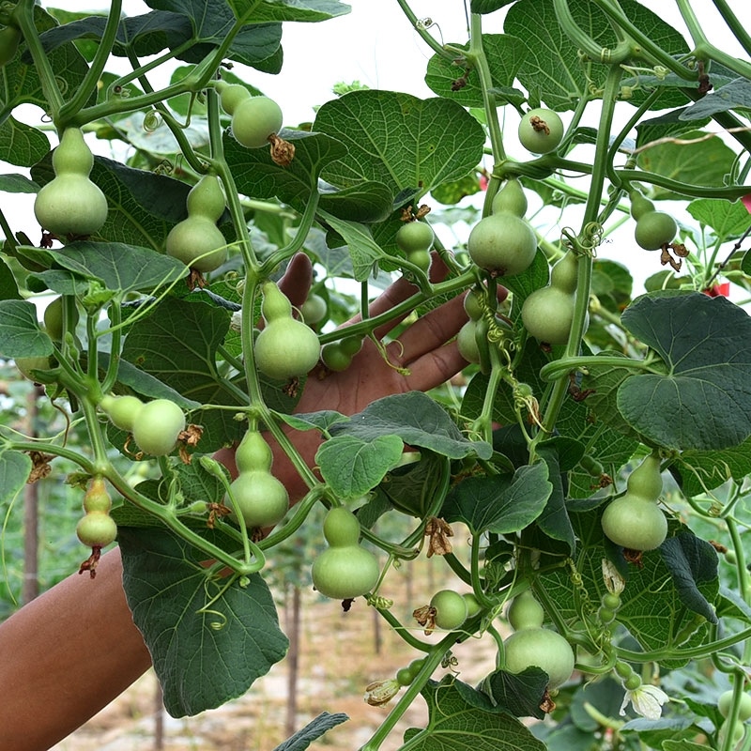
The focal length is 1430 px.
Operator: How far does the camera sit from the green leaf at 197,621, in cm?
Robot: It's roughly 104.9 cm from the lens.
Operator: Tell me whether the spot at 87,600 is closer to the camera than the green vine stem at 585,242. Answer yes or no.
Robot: no
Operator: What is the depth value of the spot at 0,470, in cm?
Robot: Its depth is about 87.9 cm.
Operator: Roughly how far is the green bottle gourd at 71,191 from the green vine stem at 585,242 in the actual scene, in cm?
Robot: Looks like 37.0 cm.
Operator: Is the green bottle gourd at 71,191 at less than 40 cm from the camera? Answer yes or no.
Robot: no
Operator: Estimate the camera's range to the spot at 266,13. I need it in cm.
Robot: The camera is 96.7 cm from the spot at 266,13.
